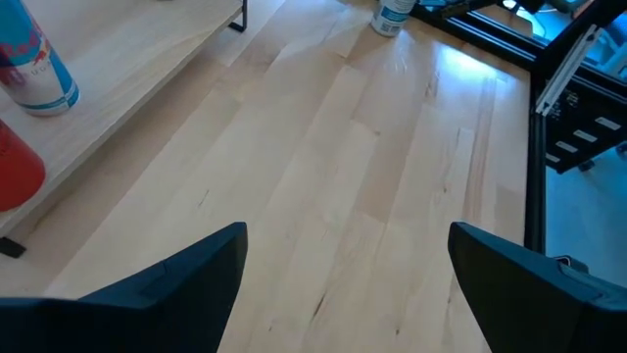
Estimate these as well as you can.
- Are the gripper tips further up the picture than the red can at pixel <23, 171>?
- No.
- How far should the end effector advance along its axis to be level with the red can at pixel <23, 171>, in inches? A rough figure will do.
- Around 6 inches forward.
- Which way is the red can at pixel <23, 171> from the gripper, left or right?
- Left.
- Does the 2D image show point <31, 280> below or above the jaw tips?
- In the 2D image, point <31, 280> is below the jaw tips.
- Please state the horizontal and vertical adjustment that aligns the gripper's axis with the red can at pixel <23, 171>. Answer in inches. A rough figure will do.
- It's 10 inches left and 1 inch down in the gripper's frame.
